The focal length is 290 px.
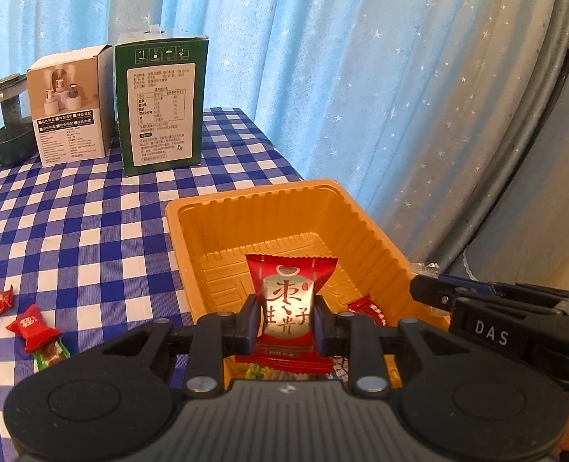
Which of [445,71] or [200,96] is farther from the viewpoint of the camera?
[445,71]

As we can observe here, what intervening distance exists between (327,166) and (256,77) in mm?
350

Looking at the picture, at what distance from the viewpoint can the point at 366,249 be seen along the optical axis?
31.7 centimetres

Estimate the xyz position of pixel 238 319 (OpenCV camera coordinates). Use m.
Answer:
(-0.018, 0.034, 0.108)

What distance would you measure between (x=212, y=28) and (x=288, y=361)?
0.659m

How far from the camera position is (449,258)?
44.43 inches

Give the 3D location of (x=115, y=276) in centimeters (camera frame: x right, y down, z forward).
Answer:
(-18.4, 5.0, 27.5)

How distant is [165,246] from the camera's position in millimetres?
319

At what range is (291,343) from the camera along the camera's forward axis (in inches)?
5.25

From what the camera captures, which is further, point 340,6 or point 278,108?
point 278,108

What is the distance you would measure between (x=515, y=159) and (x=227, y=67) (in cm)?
99.8

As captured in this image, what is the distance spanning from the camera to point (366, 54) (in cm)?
62.3

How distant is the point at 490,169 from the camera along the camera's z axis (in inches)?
34.51

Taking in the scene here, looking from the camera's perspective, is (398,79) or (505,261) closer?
(398,79)

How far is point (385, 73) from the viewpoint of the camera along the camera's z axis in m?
0.657

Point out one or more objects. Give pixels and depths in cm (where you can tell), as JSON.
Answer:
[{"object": "orange tray", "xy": [186, 233]}, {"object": "red packet", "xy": [289, 296], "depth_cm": 13.7}]

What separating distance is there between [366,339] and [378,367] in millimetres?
17

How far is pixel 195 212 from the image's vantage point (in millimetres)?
292
